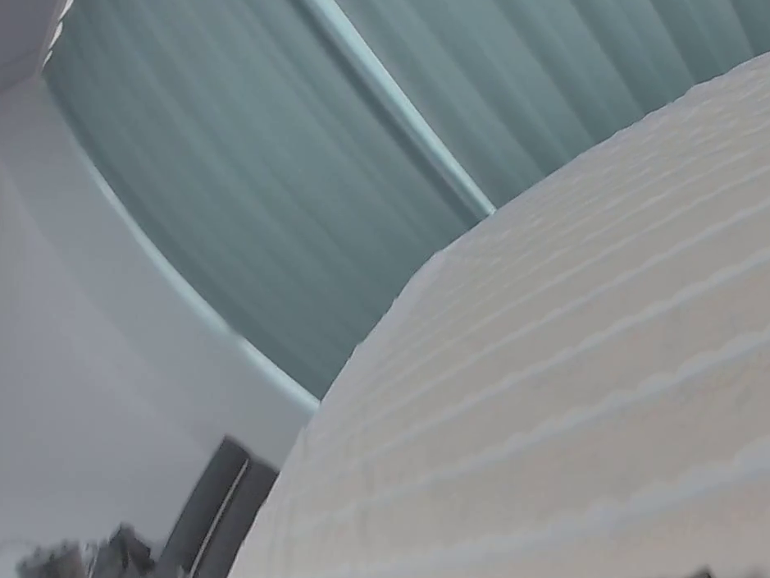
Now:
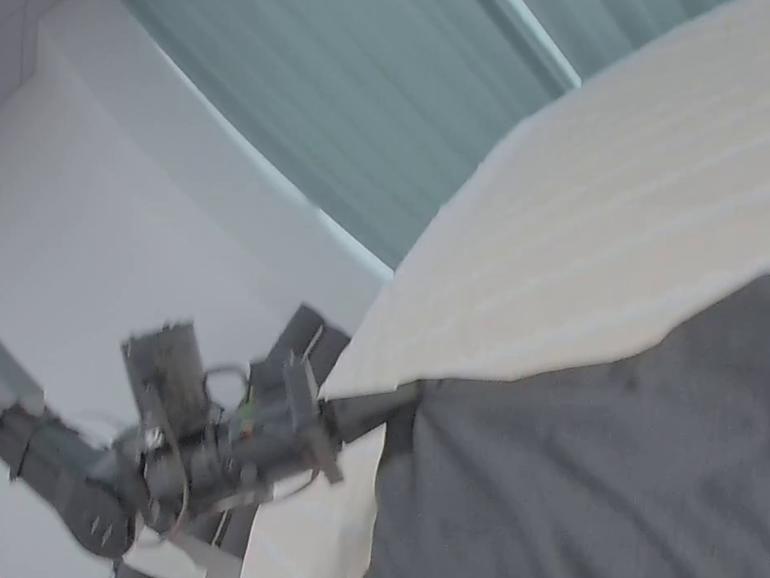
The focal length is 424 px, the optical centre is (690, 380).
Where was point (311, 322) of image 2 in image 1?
[234, 458]
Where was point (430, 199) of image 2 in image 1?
[350, 329]
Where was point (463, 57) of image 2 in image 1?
[377, 186]
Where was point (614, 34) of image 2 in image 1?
[521, 157]
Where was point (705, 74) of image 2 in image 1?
[600, 216]
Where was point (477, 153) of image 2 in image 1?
[395, 283]
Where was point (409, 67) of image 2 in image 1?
[324, 196]
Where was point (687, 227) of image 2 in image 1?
[574, 433]
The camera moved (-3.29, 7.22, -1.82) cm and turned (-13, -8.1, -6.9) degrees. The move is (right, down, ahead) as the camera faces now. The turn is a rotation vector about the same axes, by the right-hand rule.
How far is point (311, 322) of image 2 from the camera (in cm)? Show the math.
In image 1: (234, 458)
Lens distortion: too large to triangulate
Depth ≈ 167.1 cm
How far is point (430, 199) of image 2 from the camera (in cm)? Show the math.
In image 1: (350, 329)
Lens distortion: too large to triangulate
Depth ≈ 174.3 cm
